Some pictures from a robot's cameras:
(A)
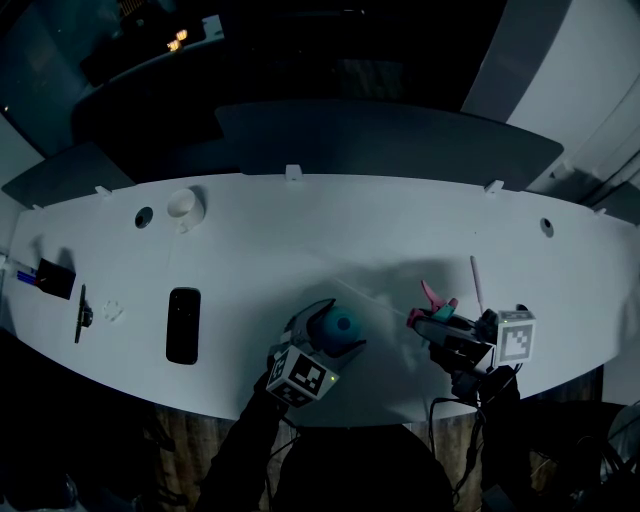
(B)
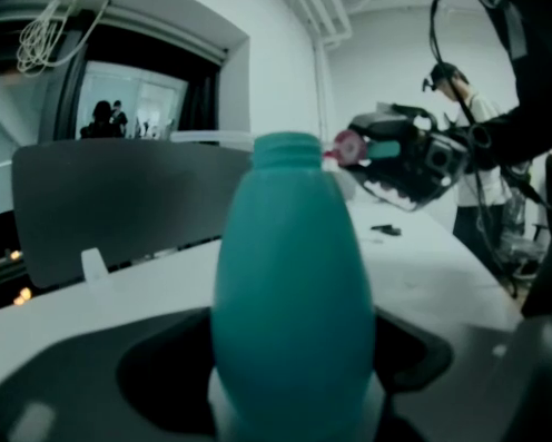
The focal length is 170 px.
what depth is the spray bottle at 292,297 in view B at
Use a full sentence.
The spray bottle at 292,297 in view B sits 4.3 cm from the camera.

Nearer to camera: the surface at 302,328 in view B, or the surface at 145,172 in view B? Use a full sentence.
In the depth comparison of the surface at 302,328 in view B and the surface at 145,172 in view B, the closer one is the surface at 302,328 in view B.

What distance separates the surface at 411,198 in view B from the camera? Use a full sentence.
The depth of the surface at 411,198 in view B is 15.2 cm.

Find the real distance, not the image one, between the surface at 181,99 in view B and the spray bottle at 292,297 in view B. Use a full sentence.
The distance of the surface at 181,99 in view B from the spray bottle at 292,297 in view B is about 136.1 cm.

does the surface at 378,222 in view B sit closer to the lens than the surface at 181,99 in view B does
yep

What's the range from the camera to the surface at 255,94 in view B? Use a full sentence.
The estimated depth of the surface at 255,94 in view B from the camera is 73.5 cm.

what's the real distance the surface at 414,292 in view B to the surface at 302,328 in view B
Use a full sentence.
From the surface at 414,292 in view B to the surface at 302,328 in view B it is 20.6 cm.

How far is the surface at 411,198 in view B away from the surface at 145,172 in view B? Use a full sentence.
Measured point to point, the surface at 411,198 in view B and the surface at 145,172 in view B are 43.4 cm apart.

